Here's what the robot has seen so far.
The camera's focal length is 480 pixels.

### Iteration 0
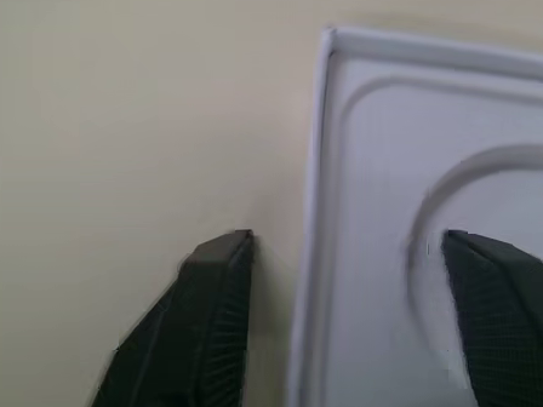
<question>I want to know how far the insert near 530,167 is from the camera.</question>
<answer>10.7 cm</answer>
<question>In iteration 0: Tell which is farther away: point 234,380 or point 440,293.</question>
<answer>Point 440,293</answer>

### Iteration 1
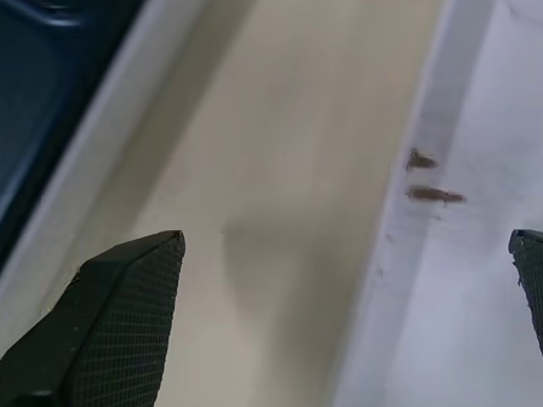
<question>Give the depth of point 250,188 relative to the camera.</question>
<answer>11.7 cm</answer>
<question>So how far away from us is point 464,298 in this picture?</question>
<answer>10.7 cm</answer>
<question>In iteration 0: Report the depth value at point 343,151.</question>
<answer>10.3 cm</answer>
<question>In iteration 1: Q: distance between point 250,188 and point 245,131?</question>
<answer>1.4 cm</answer>
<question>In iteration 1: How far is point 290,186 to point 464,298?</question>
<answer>4.9 cm</answer>
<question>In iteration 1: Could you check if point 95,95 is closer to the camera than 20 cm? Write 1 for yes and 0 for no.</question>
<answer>1</answer>
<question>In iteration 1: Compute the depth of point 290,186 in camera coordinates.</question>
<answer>11.7 cm</answer>
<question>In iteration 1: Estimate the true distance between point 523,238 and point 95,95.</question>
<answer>9.4 cm</answer>
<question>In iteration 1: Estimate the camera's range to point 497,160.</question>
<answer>11.1 cm</answer>
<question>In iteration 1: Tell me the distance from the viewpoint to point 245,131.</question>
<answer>11.9 cm</answer>
